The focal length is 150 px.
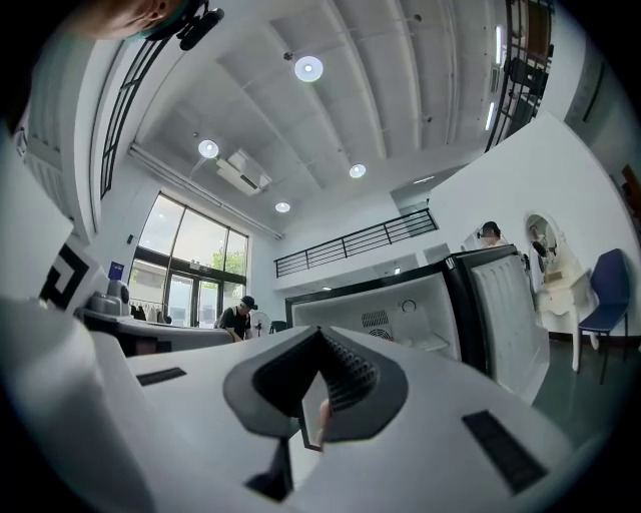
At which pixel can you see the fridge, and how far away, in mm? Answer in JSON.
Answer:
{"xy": [401, 311], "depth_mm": 452}

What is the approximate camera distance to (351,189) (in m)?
5.241

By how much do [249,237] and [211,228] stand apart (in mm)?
1349

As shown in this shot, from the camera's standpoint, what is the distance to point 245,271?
4750 millimetres

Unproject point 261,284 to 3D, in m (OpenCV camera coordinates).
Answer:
(-2.002, 1.038, 4.876)

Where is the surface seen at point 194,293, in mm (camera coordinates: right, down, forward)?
(-3329, 1047, 3242)

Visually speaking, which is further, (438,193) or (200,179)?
(200,179)

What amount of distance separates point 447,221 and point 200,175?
673.0 cm

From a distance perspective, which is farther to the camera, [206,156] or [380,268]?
[380,268]

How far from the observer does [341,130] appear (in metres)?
3.735

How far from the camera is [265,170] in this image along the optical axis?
4.439 metres

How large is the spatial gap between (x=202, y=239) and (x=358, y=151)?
5.602m

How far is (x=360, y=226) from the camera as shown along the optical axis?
4.781 meters

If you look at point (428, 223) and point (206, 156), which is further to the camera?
point (428, 223)

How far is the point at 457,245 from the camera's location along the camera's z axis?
9.073ft

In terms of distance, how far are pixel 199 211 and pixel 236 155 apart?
204.2 centimetres

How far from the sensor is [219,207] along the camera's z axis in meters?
4.133

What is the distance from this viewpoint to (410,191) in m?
4.590
